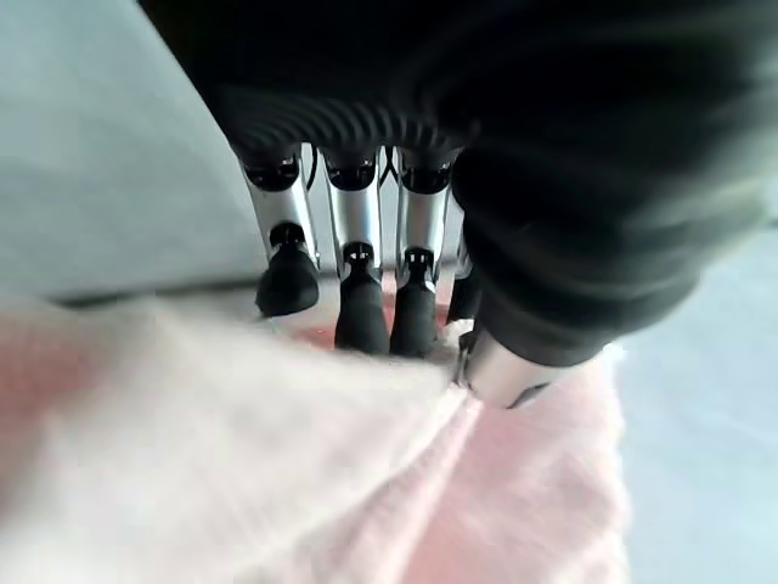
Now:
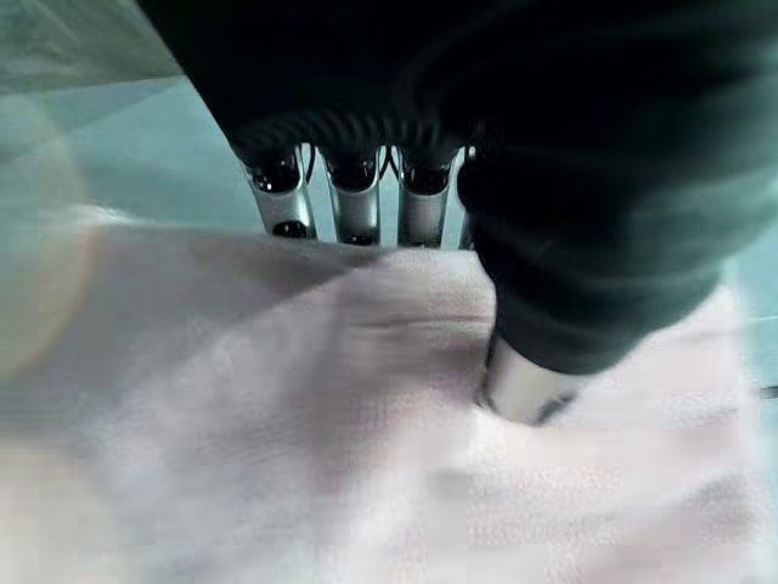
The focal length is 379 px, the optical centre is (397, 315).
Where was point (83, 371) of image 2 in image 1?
out of view
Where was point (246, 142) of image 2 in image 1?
on the gripper
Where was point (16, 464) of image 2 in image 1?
out of view
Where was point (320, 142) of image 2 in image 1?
on the gripper
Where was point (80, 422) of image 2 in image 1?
out of view
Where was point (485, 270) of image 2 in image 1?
on the gripper
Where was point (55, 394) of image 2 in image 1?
out of view
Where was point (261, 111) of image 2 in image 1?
on the gripper
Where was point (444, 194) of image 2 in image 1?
on the gripper
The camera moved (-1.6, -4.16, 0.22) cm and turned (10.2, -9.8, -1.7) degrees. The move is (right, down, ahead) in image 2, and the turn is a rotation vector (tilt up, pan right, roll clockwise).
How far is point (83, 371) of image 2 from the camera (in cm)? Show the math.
Match in image 1: out of view, so can't triangulate
Depth by eye ≈ 14.0 cm
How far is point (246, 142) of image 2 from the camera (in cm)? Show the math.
Match in image 1: it moves with the camera, so can't triangulate
Depth by eye ≈ 9.4 cm
